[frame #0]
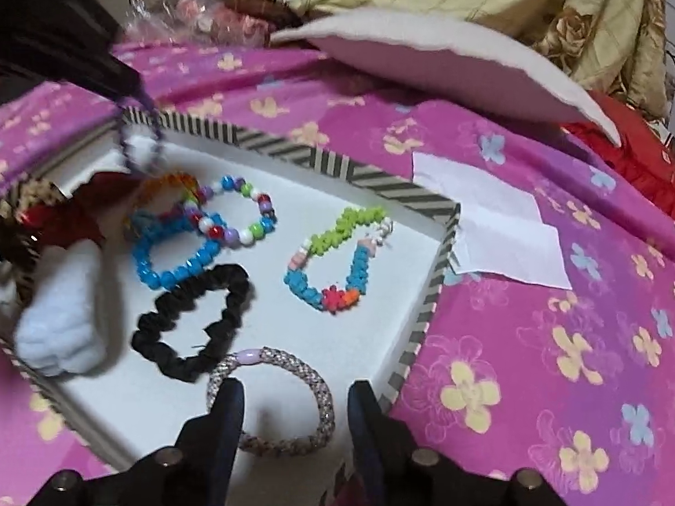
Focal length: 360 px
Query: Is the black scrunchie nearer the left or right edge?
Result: left
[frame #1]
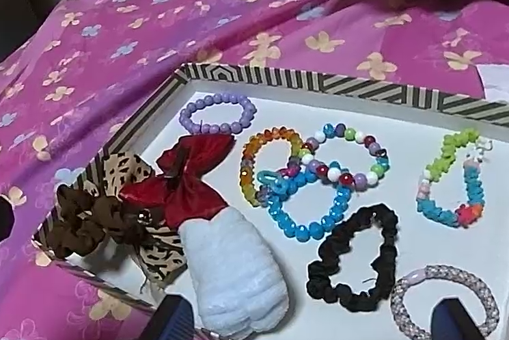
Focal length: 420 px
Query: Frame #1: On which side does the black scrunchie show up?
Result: right
